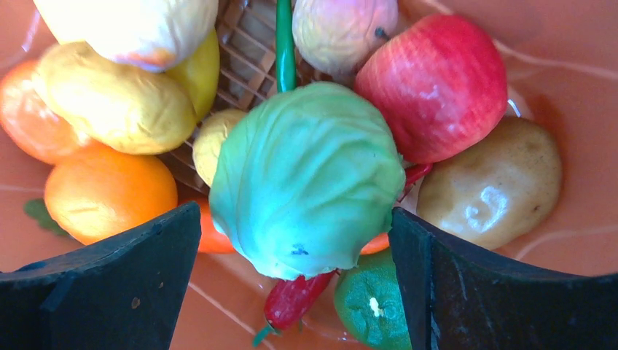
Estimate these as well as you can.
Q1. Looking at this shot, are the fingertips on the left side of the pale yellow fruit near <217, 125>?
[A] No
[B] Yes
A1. A

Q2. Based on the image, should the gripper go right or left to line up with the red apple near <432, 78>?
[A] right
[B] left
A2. A

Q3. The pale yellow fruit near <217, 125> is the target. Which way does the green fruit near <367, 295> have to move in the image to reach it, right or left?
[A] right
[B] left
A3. B

